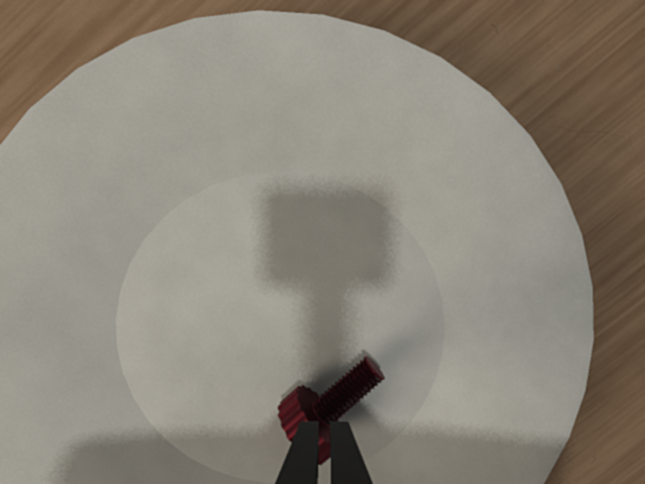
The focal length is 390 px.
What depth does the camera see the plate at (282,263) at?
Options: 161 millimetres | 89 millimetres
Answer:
161 millimetres
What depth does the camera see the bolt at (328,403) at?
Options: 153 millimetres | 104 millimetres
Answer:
153 millimetres
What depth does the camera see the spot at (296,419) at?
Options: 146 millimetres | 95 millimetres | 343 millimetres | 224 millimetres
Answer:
146 millimetres
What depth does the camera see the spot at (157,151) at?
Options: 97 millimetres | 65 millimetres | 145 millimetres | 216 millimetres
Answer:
145 millimetres
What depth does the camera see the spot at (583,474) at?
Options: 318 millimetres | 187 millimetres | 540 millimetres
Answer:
187 millimetres
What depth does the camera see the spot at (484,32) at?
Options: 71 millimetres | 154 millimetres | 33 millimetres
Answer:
154 millimetres
